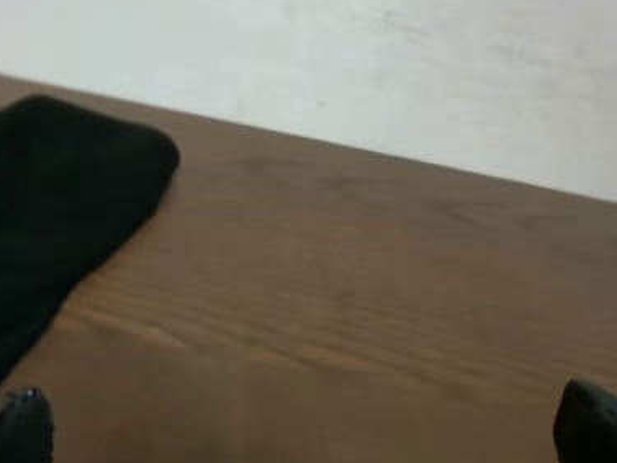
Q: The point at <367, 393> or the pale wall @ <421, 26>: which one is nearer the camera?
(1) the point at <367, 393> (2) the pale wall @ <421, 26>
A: 1
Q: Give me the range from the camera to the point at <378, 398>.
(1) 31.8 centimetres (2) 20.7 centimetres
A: 1
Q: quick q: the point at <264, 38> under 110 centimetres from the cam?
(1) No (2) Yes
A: 2
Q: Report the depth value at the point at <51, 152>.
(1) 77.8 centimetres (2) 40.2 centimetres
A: 2
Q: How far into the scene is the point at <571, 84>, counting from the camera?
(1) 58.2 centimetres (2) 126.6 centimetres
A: 1
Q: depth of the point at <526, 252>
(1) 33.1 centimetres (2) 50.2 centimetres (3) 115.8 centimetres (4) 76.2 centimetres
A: 2
